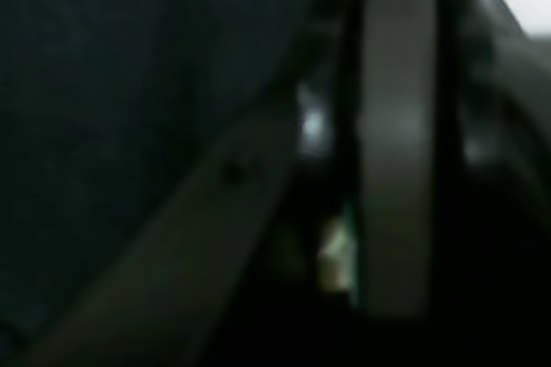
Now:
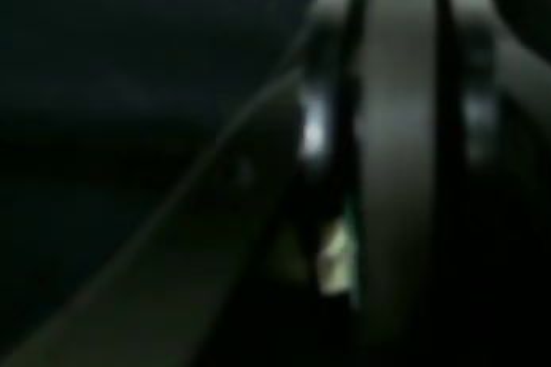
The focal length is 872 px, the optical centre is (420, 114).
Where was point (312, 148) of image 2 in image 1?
on the gripper
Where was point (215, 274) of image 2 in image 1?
on the gripper
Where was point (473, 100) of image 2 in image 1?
on the gripper
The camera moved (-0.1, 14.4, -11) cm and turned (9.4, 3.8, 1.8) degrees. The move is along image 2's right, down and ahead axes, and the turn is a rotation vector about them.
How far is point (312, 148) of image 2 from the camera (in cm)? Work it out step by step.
Match in image 1: it moves with the camera, so can't triangulate
Estimated depth ≈ 9.0 cm
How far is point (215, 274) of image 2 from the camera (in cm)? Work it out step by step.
Match in image 1: it moves with the camera, so can't triangulate
Estimated depth ≈ 7.2 cm
